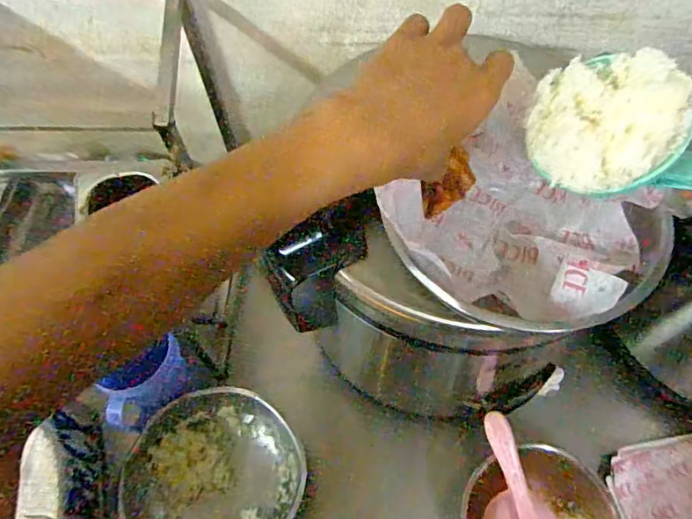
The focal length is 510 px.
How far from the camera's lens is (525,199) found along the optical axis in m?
0.465

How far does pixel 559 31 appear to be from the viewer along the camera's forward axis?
2.054 feet

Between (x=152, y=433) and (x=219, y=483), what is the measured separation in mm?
114

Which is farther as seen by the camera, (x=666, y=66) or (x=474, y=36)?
(x=474, y=36)

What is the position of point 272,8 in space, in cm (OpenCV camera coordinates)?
(-8.7, -30.4, 63.5)

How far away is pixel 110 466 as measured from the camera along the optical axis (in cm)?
63.6

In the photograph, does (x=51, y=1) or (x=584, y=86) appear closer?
(x=584, y=86)

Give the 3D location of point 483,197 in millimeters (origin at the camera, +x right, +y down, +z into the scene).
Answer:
(128, -57, 467)

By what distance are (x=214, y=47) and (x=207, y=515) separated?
0.610 meters

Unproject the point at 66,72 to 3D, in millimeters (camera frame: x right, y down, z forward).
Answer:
(-377, -253, 728)

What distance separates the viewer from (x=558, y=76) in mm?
334

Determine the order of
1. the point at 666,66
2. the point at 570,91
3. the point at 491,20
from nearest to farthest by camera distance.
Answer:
the point at 666,66, the point at 570,91, the point at 491,20

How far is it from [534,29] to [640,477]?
610 millimetres

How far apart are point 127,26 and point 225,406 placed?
509 millimetres

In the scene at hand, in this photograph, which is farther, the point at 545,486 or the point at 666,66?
the point at 545,486

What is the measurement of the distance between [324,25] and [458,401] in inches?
19.90

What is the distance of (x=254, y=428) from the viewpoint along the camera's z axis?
716 millimetres

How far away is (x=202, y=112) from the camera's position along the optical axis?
2.365 ft

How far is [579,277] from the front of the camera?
345mm

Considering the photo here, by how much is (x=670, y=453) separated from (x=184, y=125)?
0.804m

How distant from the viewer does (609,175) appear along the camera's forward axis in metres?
0.297

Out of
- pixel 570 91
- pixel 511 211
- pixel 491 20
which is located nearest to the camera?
pixel 570 91

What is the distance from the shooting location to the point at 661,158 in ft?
0.954
